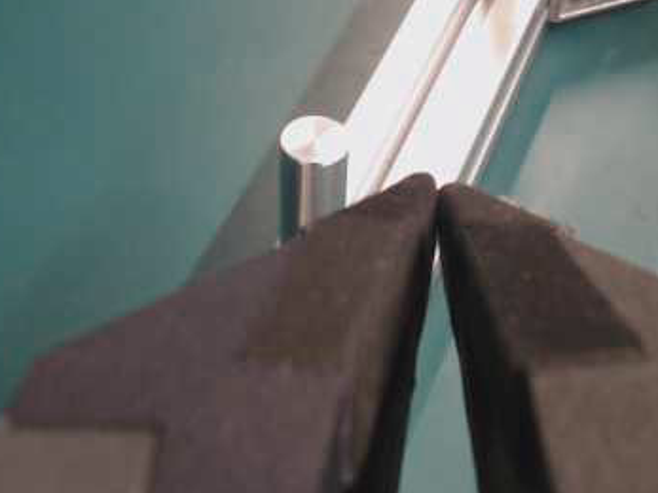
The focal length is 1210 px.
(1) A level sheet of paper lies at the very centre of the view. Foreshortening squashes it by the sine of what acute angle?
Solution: 51 deg
